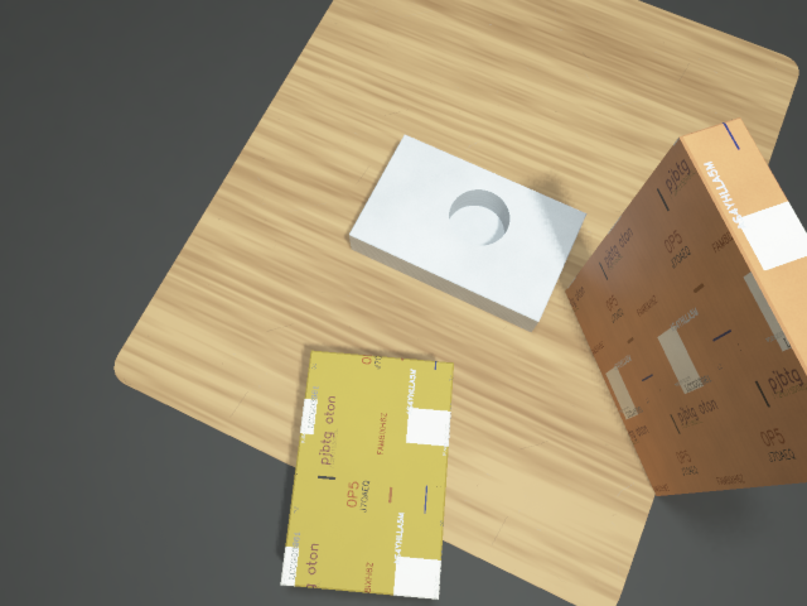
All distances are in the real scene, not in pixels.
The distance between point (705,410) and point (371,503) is 15 cm.
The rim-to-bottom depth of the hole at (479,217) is 2 cm.
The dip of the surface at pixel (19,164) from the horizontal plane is 0 deg.
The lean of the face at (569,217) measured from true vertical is 90 deg.
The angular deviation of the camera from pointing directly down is 17 deg.
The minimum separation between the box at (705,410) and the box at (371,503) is 8 cm.
